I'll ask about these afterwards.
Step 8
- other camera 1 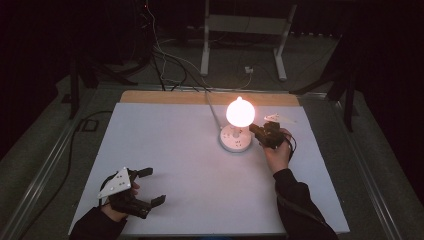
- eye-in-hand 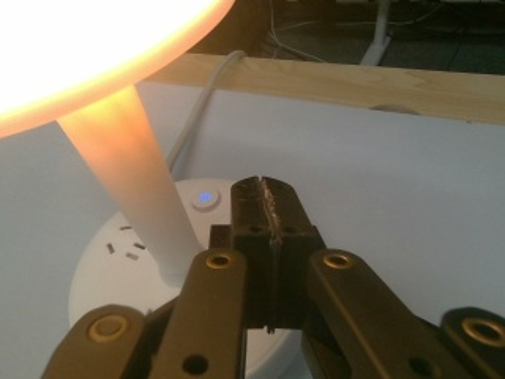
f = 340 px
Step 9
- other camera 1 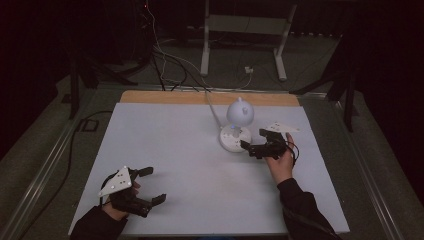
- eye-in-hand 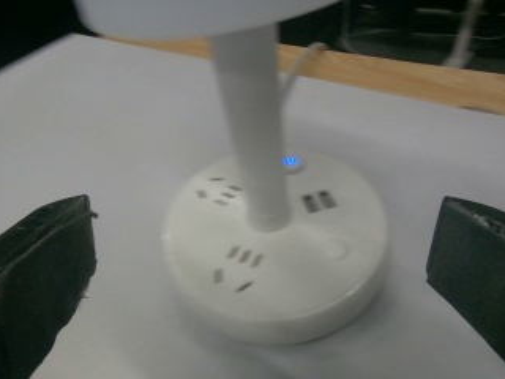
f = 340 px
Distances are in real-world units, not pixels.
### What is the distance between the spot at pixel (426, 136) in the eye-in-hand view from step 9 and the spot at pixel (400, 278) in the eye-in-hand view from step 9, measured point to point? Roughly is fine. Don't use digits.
one hundred twenty-one millimetres

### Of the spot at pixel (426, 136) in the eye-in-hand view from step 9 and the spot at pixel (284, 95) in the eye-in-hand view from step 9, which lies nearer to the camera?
the spot at pixel (426, 136) in the eye-in-hand view from step 9

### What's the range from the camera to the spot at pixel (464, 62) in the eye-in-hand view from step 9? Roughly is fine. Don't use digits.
one thousand three hundred three millimetres

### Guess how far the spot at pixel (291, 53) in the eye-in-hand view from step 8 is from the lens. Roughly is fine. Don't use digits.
one thousand four hundred twenty-five millimetres

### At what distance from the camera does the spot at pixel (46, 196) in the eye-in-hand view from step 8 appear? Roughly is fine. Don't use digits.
two hundred forty-four millimetres

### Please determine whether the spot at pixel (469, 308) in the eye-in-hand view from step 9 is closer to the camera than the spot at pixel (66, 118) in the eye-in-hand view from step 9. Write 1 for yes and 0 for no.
1

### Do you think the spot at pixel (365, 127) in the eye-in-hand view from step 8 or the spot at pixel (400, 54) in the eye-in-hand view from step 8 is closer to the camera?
the spot at pixel (365, 127) in the eye-in-hand view from step 8

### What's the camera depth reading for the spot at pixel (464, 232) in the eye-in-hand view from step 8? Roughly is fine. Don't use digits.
one hundred ninety millimetres

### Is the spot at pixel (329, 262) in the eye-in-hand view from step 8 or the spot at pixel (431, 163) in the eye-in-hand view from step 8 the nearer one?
the spot at pixel (329, 262) in the eye-in-hand view from step 8

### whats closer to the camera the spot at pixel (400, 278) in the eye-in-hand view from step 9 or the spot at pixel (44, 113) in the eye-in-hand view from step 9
the spot at pixel (400, 278) in the eye-in-hand view from step 9

